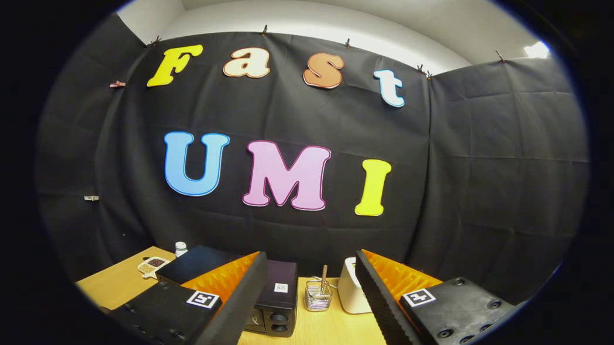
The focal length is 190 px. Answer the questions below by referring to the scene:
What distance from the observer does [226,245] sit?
2.484ft

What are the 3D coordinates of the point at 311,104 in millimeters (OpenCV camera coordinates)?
(21, -356, 825)

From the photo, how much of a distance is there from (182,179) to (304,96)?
0.704 m

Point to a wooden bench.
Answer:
[321,338]

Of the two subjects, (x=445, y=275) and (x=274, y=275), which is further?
(x=445, y=275)

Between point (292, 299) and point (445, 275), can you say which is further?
point (445, 275)

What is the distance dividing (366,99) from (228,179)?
782 mm

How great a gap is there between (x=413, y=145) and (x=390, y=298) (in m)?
1.014

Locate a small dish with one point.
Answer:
(153, 265)

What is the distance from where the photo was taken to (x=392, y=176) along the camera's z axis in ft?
2.879

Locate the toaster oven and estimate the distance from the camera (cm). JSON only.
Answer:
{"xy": [274, 300], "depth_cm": 30.0}

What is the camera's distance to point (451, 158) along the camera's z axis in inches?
32.05

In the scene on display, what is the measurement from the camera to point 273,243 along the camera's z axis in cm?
78.8

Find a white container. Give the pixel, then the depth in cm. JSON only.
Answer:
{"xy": [351, 294], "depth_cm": 42.9}

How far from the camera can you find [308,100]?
0.823 meters

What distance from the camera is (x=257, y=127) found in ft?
2.581

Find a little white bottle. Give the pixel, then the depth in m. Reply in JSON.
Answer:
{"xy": [181, 248], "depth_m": 0.512}

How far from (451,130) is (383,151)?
46.3 centimetres

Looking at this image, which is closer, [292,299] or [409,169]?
[292,299]

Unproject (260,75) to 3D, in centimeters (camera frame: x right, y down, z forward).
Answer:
(-22.6, -53.2, 78.8)

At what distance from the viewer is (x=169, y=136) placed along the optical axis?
2.321 ft

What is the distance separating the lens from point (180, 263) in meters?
0.369

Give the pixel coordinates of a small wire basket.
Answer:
(318, 297)
